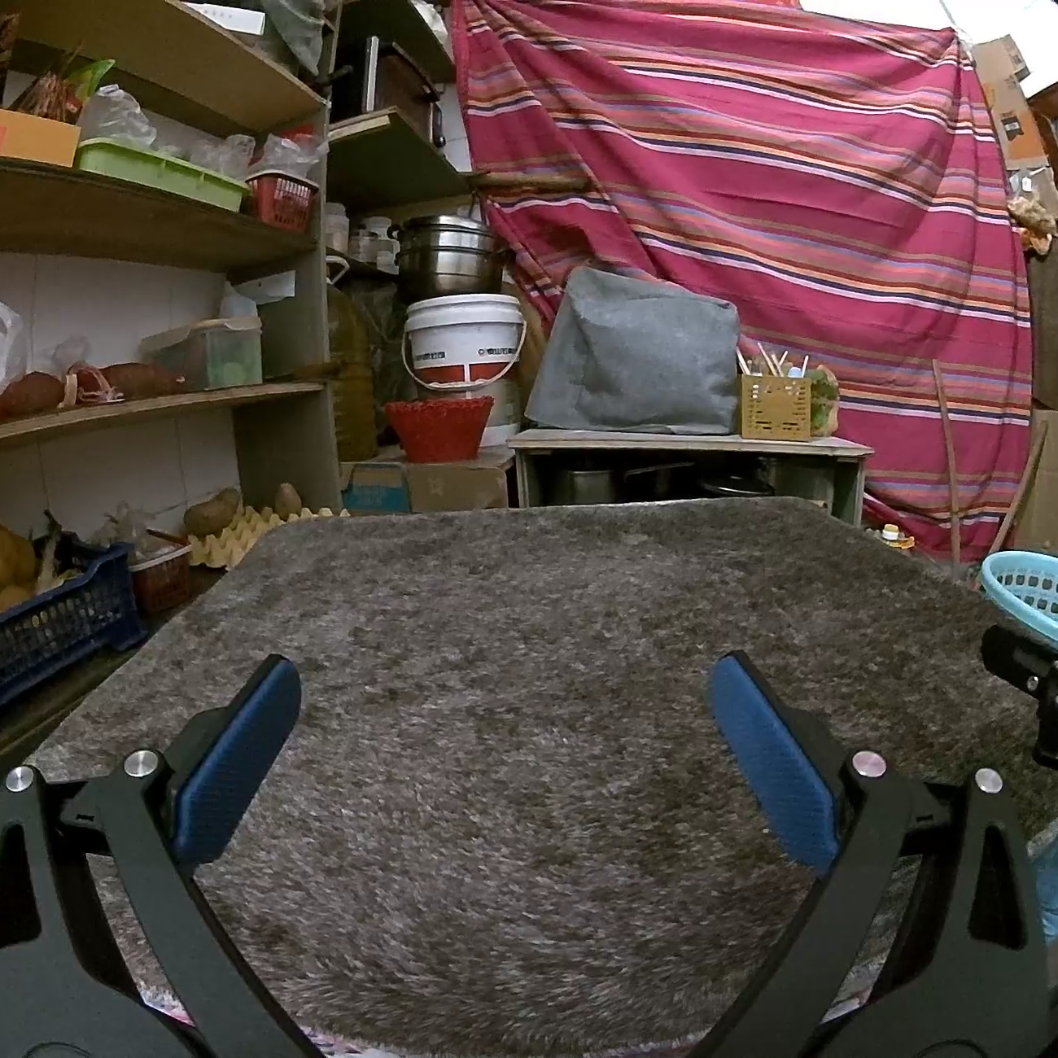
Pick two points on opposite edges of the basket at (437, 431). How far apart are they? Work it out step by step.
True size ≈ 18.1 cm
Edge pixels: (396, 433), (484, 428)
Size in the image = sqrt((484 - 396)^2 + (433 - 428)^2) = 88 px
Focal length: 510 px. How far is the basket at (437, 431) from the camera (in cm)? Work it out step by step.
Distance from the camera = focal length * true size / size in the image = 510 * 18.1 / 88 = 104.9 cm
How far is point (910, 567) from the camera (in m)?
0.372
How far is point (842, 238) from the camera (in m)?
1.020
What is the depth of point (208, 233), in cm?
64.1
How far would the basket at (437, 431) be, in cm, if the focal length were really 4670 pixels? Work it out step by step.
Distance from the camera = focal length * true size / size in the image = 4670 * 18.1 / 88 = 960.5 cm
